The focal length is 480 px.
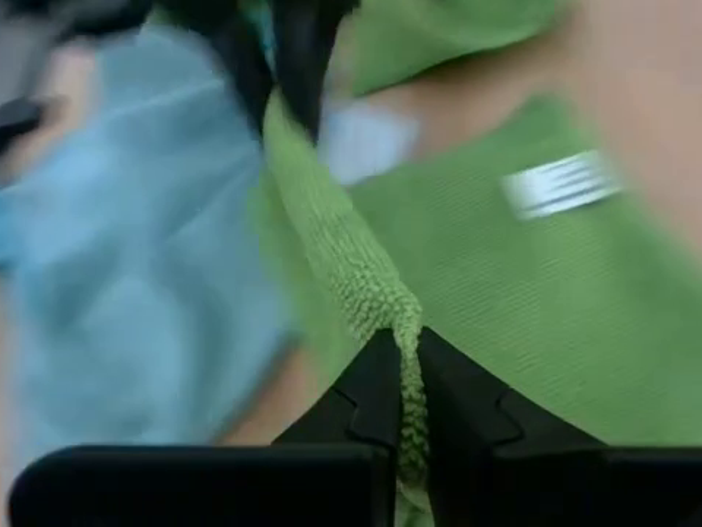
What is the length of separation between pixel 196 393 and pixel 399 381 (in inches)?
4.76

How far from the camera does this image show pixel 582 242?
180 millimetres

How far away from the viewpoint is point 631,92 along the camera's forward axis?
0.718ft

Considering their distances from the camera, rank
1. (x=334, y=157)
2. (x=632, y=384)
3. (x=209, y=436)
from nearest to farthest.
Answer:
(x=632, y=384) → (x=209, y=436) → (x=334, y=157)

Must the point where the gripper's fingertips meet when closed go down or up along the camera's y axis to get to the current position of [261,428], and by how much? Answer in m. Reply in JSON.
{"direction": "down", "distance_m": 0.044}

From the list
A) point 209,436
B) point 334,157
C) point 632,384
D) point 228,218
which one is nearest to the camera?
point 632,384

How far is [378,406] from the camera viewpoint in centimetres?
6.8

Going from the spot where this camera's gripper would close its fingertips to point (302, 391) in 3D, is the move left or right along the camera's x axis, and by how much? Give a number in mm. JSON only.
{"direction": "left", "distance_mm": 31}

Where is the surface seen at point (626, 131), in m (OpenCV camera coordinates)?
(0.123, -0.059, 0.209)

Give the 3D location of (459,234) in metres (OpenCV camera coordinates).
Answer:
(0.044, -0.012, 0.191)

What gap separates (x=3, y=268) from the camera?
0.805 ft

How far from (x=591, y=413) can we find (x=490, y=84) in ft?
0.545

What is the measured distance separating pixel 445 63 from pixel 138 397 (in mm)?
220

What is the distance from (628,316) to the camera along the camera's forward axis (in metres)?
0.165

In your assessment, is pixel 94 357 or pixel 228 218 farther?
pixel 228 218

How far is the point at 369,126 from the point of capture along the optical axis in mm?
243

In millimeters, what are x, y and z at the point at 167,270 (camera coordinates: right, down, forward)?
(-78, 3, 201)

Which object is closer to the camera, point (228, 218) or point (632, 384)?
point (632, 384)

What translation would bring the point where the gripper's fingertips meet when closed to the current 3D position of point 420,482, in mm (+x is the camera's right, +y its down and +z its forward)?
(1, 21, -24)

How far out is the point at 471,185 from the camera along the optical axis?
19.8 cm

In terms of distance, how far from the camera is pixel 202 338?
0.187 m

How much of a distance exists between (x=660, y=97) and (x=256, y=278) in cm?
19.9

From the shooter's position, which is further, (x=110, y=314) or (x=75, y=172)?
(x=75, y=172)

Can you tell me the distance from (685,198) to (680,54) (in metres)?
0.086

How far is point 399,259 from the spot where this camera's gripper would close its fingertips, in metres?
0.084

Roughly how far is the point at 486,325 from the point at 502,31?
15.7 cm

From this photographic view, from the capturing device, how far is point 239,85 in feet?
0.577
